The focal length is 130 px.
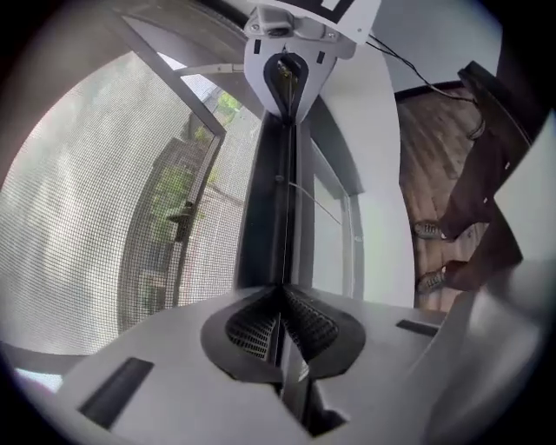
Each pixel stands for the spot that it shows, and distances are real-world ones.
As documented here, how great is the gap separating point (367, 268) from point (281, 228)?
0.903m

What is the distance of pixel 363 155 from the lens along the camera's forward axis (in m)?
0.557

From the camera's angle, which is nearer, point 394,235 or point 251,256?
point 251,256

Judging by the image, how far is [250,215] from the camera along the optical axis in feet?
0.387

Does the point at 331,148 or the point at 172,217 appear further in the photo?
the point at 331,148

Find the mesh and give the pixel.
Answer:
(87,191)

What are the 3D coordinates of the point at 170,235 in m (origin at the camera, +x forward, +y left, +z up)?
(0.291, 0.282, -0.034)

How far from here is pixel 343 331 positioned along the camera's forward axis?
0.044 m

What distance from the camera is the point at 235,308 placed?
2.53 inches

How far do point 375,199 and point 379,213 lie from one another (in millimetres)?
112

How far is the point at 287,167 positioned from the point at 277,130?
0.194 ft

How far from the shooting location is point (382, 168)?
600 mm

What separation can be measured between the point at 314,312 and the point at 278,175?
0.419 feet

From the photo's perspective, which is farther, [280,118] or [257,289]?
[280,118]

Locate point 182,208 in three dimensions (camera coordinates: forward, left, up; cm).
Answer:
(31.8, 26.6, 4.0)

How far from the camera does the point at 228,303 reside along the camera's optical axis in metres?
0.069

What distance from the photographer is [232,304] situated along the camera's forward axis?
0.068m

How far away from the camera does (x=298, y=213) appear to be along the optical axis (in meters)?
0.135
